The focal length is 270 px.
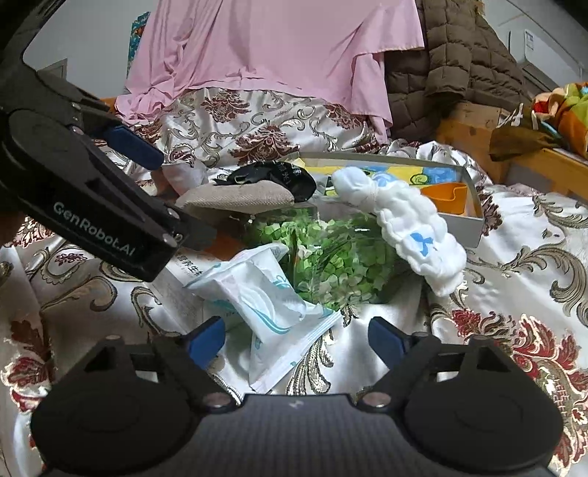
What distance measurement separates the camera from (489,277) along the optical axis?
0.801 ft

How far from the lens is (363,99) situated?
0.74m

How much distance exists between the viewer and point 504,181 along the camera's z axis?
454mm

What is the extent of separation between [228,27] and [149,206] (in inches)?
48.10

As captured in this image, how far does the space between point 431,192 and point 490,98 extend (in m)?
0.61

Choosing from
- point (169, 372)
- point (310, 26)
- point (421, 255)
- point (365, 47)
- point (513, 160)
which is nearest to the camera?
point (169, 372)

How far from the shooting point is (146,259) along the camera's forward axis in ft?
0.28

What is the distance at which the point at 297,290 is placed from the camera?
0.672 feet

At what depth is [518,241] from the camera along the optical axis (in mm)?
259

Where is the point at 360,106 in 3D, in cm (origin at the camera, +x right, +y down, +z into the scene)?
(19.9, -47.4, 75.8)

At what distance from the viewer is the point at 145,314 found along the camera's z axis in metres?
0.17

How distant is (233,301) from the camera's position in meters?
0.14

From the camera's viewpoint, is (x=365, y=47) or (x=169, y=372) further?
(x=365, y=47)

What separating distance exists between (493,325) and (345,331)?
13.8 centimetres

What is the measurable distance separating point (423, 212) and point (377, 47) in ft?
2.75

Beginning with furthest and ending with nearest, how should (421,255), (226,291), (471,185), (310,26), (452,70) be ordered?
1. (310,26)
2. (452,70)
3. (471,185)
4. (421,255)
5. (226,291)

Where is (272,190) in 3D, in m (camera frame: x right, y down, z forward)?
(-0.017, -0.042, 0.174)

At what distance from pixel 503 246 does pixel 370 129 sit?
599 mm

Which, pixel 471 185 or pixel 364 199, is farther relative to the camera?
pixel 471 185

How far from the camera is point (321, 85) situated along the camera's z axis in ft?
3.11

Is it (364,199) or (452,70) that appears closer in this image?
(364,199)

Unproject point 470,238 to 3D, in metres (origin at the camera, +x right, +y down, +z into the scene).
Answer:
(0.189, -0.019, 0.255)

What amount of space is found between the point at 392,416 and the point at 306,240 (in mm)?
167
